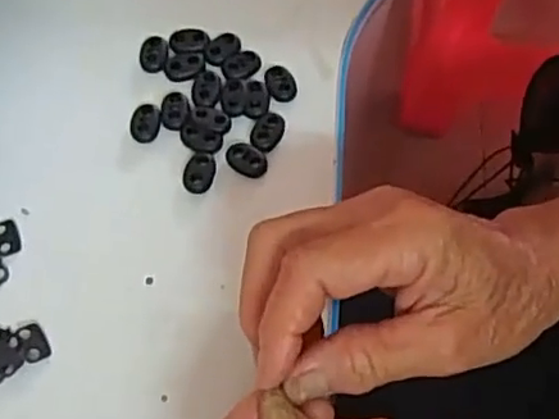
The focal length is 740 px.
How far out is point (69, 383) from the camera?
322 mm

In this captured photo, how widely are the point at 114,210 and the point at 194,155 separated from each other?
1.88 inches

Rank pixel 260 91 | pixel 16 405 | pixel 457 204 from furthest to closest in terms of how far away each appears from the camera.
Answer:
pixel 457 204, pixel 260 91, pixel 16 405

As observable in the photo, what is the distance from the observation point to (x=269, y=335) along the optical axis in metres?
0.25

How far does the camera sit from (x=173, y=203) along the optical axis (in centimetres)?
36.1

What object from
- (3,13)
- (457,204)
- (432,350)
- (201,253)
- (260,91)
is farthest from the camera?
(457,204)

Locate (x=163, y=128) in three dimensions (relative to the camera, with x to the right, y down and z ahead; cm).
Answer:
(-5.9, -4.1, 37.8)

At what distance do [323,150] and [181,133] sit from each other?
7.3cm

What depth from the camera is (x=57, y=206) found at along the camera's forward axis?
36.5 cm

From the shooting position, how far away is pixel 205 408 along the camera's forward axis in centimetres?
31.7

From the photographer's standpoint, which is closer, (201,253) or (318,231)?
(318,231)

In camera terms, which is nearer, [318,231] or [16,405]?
[318,231]

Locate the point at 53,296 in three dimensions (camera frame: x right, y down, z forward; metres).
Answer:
(-0.105, 0.040, 0.341)

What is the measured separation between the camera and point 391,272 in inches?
10.00

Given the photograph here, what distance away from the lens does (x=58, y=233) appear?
35.7 cm

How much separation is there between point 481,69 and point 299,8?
0.68 m

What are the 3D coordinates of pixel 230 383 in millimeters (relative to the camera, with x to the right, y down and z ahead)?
(-22, 77, 323)

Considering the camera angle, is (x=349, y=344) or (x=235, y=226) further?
(x=235, y=226)

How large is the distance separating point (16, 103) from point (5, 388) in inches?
6.23

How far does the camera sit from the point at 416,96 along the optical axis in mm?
1074

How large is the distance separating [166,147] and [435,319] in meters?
0.17

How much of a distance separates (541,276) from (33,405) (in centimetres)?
21.7

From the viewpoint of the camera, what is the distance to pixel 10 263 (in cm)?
34.8
